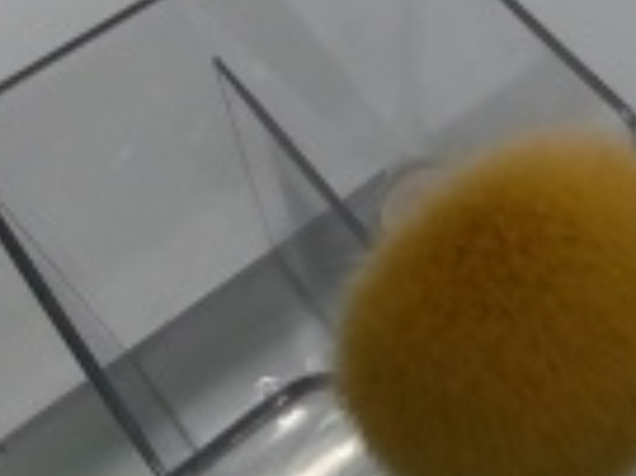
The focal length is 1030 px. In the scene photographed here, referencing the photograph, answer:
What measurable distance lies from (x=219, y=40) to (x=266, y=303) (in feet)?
0.28

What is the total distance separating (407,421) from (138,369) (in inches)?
6.33

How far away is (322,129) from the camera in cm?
21.5

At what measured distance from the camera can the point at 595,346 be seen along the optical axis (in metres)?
0.07

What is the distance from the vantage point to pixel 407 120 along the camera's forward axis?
23.1 cm

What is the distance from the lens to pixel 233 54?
0.17 m

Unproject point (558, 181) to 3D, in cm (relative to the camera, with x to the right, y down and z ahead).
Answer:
(1.7, -0.4, 7.3)

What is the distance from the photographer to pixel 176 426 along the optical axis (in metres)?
0.23

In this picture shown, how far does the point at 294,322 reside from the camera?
23.5cm

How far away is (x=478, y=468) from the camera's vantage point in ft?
0.26

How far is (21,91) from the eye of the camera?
0.15 meters

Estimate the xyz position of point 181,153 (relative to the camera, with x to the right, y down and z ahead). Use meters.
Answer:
(-0.025, -0.016, 0.190)

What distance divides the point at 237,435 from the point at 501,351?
0.06 meters

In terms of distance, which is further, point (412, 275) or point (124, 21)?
point (124, 21)

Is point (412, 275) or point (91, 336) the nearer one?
point (412, 275)

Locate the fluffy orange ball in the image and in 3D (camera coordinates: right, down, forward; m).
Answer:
[530,327], at (0.015, 0.006, 0.073)

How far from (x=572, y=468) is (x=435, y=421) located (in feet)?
0.04

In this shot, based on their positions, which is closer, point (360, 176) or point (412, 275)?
point (412, 275)

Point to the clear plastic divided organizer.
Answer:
[200, 252]
